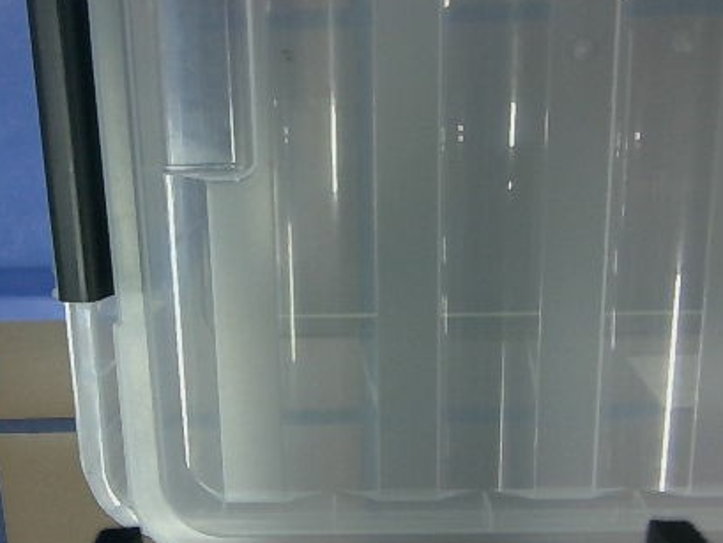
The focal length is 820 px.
Q1. How far is the black strip seen at <60, 85> from me, looking through this camera (mm)? Answer in a sentence.
A1. Its depth is about 269 mm.

Q2. I'd like the distance from the camera to point <478, 527>. Report lengths in mm. Answer in a sentence.
A2. Its depth is about 303 mm.

Q3. What is the depth value of point <151, 483> (mm)? Answer in a sentence.
A3. The depth is 317 mm.

Q4. distance camera point <7, 420>
Report lengths in mm. Tell me briefly.
A4. Somewhere near 492 mm.

Q5. I'd like to know the distance between point <53, 536> and the black strip seen at <60, 85>. Report lengths in mm. Tell me briefly.
A5. About 348 mm, straight-line.

Q6. What's the straight distance from point <62, 423> over to point <163, 529> (mm)? Answer in a sentence.
A6. It comes to 210 mm.

Q7. quick check: point <163, 529> or point <62, 423> closer to cam? Answer in a sentence.
A7. Point <163, 529> is in front.

